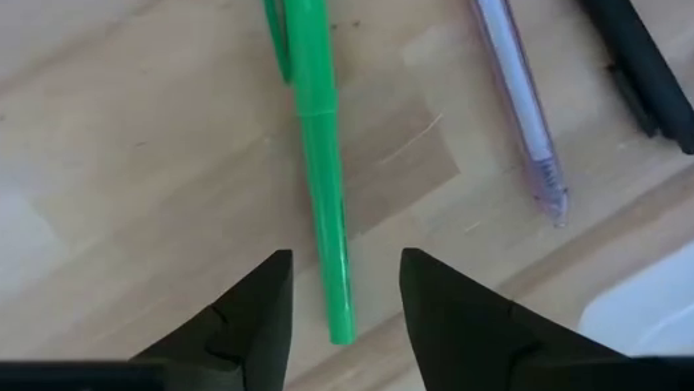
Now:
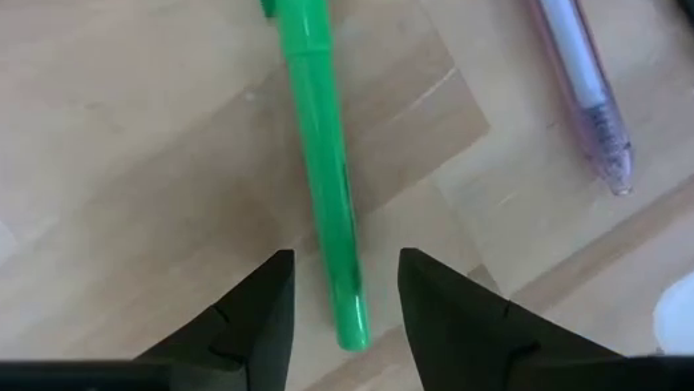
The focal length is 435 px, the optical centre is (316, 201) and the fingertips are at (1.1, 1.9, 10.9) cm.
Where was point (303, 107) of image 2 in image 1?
[312, 154]
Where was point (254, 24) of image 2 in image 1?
[273, 85]
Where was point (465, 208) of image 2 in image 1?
[437, 234]
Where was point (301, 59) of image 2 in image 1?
[309, 120]
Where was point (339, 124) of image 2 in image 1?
[339, 168]
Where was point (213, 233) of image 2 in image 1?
[231, 249]
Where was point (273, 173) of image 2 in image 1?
[282, 202]
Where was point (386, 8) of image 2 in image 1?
[380, 73]
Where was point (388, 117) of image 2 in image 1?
[378, 160]
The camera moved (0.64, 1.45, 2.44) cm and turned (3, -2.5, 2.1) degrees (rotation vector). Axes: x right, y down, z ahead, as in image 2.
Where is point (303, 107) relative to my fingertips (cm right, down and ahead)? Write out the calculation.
Same point in image 1: (312, 154)
Lens distortion: small
With the camera's turn undone = (312, 154) rotated by (-3, 2.5, -2.1) degrees = (330, 177)
Disparity in y = 177 − 107 = 70 px
Pixels from centre = 177 − 201 = -24 px
Depth = (focal length × move down − pixels from centre × move ahead) / disparity = (435 × 1.45 − (-24) × 2.44) / 70 = (630.75 − (-58.56)) / 70 = 689.31 / 70 = 9.8 cm
Right of the camera = (x − centre x) × depth / focal length = (303 − 316) × 9.8 / 435 = -0.3 cm
Down from the camera = (y − centre y) × depth / focal length = (107 − 201) × 9.8 / 435 = -2.1 cm
Offset = (right, down, depth) − fingertips = (-0.3, -2.1, 9.8) − (1.1, 1.9, 10.9) = (-1.4, -4.0, -1.1) cm
Between the fingers? no
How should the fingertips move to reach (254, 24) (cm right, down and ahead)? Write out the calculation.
Same point in image 1: (273, 85)
Lens distortion: small
With the camera's turn undone = (273, 85) rotated by (-3, 2.5, -2.1) degrees = (289, 111)
Disparity in y = 111 − 24 = 87 px
Pixels from centre = 111 − 201 = -90 px
Depth = (focal length × move down − pixels from centre × move ahead) / disparity = (435 × 1.45 − (-90) × 2.44) / 87 = (630.75 − (-219.6)) / 87 = 850.35 / 87 = 9.8 cm
Right of the camera = (x − centre x) × depth / focal length = (254 − 316) × 9.8 / 435 = -1.4 cm
Down from the camera = (y − centre y) × depth / focal length = (24 − 201) × 9.8 / 435 = -4.0 cm
Offset = (right, down, depth) − fingertips = (-1.4, -4.0, 9.8) − (1.1, 1.9, 10.9) = (-2.5, -5.9, -1.1) cm
Between the fingers? no
